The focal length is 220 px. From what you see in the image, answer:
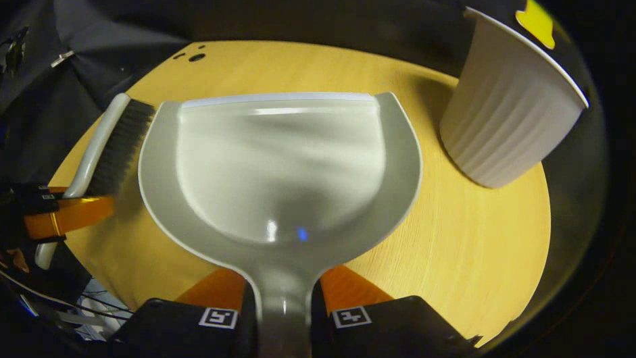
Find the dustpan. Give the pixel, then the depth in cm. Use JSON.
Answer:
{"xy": [280, 168], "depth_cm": 17.1}

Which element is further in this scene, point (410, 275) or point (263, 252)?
point (410, 275)

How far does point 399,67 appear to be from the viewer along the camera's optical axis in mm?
398

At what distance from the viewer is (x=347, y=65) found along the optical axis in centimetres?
38.0

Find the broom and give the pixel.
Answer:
(115, 142)

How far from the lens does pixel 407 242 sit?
22.1cm

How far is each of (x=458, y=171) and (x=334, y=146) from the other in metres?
0.218

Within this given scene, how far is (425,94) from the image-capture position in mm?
357

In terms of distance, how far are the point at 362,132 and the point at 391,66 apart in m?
0.339

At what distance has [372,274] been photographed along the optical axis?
0.662 ft

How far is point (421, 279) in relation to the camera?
0.198 m

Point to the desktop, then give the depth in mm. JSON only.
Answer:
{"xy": [456, 237], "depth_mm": 222}

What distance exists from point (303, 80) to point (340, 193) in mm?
277

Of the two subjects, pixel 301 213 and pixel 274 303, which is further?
pixel 301 213

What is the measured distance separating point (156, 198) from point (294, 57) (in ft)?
1.360

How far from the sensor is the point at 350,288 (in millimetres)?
100

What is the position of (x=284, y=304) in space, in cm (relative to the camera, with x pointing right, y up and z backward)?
(-1.4, -7.3, -9.3)

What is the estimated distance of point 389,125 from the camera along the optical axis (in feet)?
0.580

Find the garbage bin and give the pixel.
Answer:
[506, 108]

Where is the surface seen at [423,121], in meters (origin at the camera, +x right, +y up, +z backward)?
(0.178, 0.100, -0.317)

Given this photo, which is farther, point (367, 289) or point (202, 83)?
point (202, 83)
